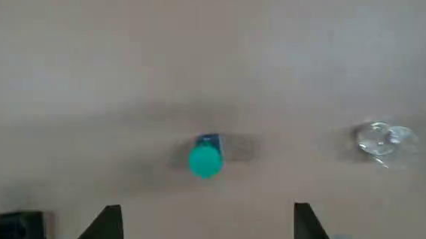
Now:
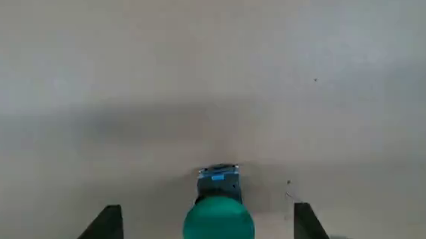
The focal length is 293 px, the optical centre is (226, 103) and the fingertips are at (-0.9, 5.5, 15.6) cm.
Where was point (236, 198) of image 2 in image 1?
[216, 148]
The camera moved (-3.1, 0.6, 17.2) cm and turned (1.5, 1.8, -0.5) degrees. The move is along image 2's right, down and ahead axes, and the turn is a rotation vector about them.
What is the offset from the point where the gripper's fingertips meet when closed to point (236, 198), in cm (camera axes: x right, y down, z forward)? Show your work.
Match in image 1: (216, 148)
Lens distortion: small
With the camera's turn undone = (216, 148) rotated by (-1.5, -1.8, 0.5) degrees = (206, 156)
Disparity in y = 156 - 198 = -42 px
Pixels from centre = 156 - 103 = 53 px
Depth = (focal length * move down - pixels from centre * move ahead) / disparity = (293 * 0.6 - 53 * 17.2) / (-42) = (175.8 - 911.6) / (-42) = -735.8 / (-42) = 17.5 cm
Right of the camera = (x - centre x) * depth / focal length = (236 - 226) * 17.5 / 293 = 0.6 cm
Down from the camera = (y - centre y) * depth / focal length = (198 - 103) * 17.5 / 293 = 5.7 cm
From the fingertips = (right, down, depth) - fingertips = (0.6, 5.7, 17.5) - (-0.9, 5.5, 15.6) = (1.5, 0.2, 1.9) cm
Is that point where the fingertips would close? no
